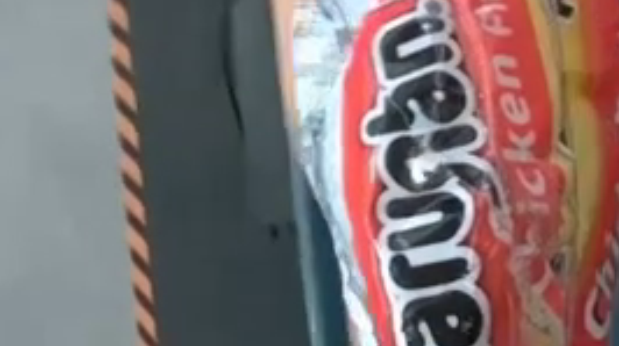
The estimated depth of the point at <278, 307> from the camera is 1.22m.
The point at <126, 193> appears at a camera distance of 1.33m.
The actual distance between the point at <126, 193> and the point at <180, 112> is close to 0.17m.
